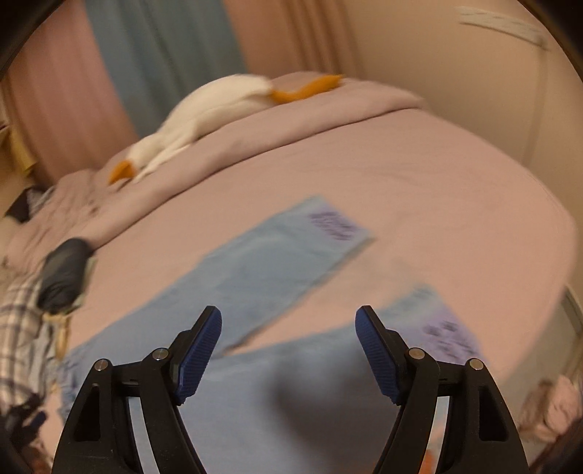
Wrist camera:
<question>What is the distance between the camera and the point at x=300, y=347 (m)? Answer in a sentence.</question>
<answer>Measured from the camera, the point at x=300, y=347 is 0.227 m away.</answer>
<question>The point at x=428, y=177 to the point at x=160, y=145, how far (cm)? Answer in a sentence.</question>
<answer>Measured in 3D, the distance from the point at x=428, y=177 to the point at x=160, y=145 is 88.9 cm.</answer>
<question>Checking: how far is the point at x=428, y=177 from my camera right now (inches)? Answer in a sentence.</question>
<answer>Relative to the camera, the point at x=428, y=177 sits at a depth of 13.2 in.</answer>
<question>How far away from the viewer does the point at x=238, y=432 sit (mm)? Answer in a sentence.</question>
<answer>The camera is separated from the point at x=238, y=432 by 174 mm.</answer>
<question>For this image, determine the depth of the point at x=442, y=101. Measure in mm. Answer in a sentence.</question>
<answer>The camera is separated from the point at x=442, y=101 by 741 mm.</answer>
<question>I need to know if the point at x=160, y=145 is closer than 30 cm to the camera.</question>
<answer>no</answer>
